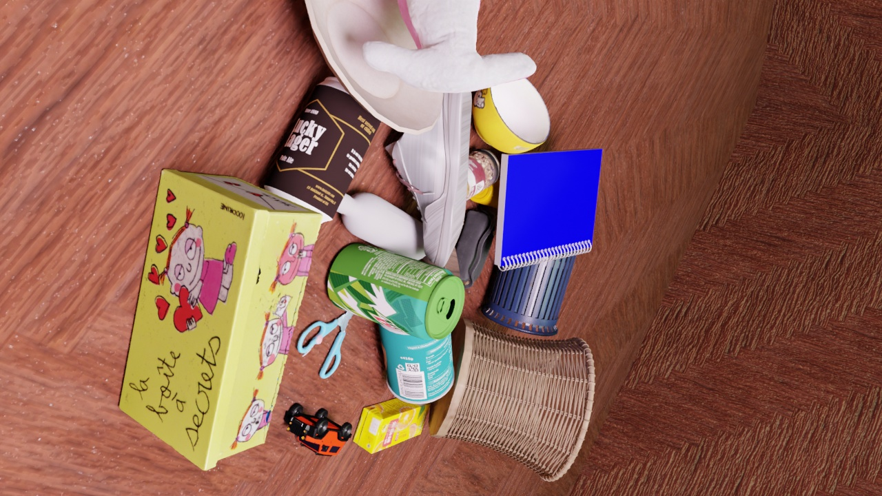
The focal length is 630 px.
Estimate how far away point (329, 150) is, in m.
0.574
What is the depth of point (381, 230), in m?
0.712
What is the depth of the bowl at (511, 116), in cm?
87.7
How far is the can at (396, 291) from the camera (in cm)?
72.8
